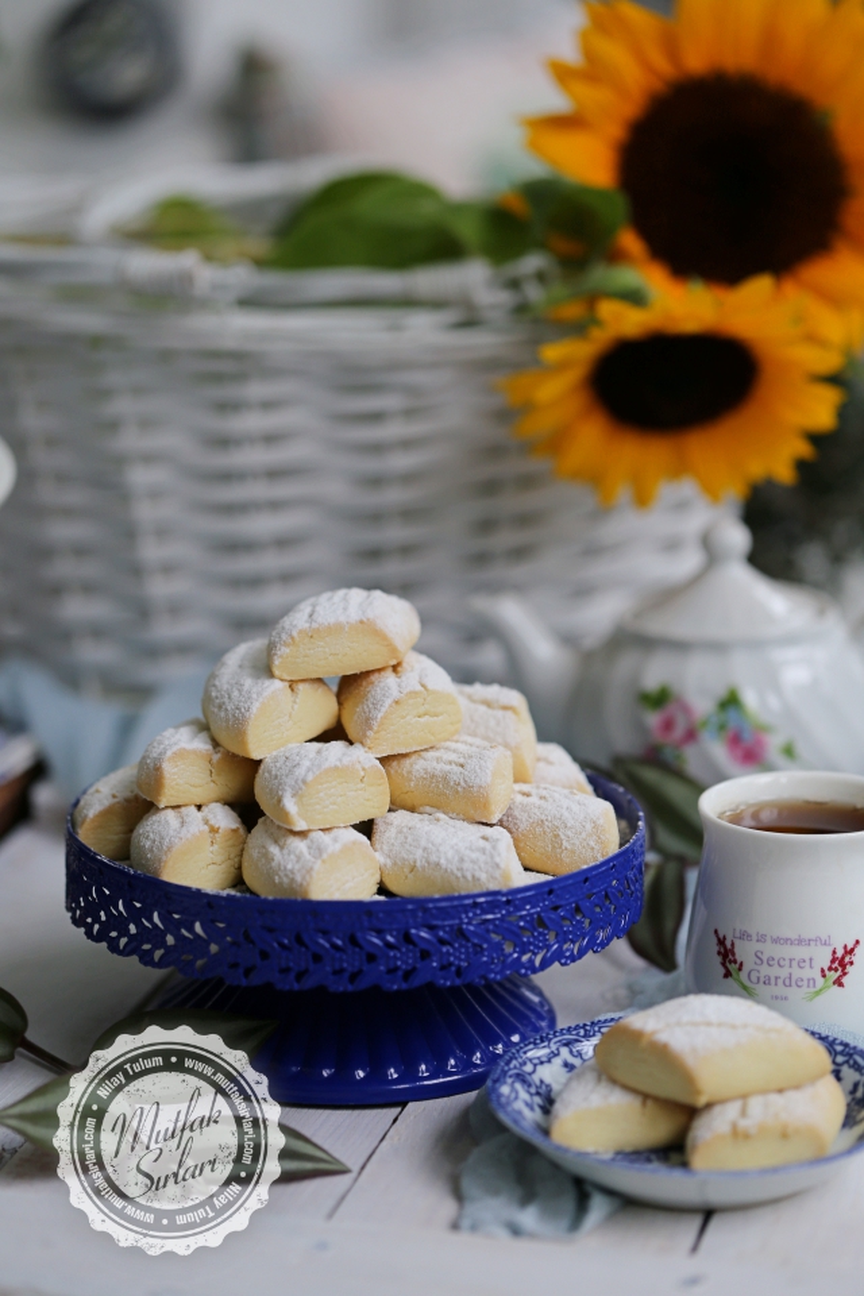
| breadth of the powdered sugar cookie at [710, 1049] | 37 millimeters |
| object length the blue cake stand at [366, 967] | 198 millimeters |
| real distance the teapot lid at [731, 598] to the powdered sugar cookie at [710, 1049] | 361 millimeters |
| larger in reality the stack of cookie at [350, 771] or the teapot lid at [731, 598] | the stack of cookie |
| the powdered sugar cookie at [710, 1049] overall length | 76 millimeters |
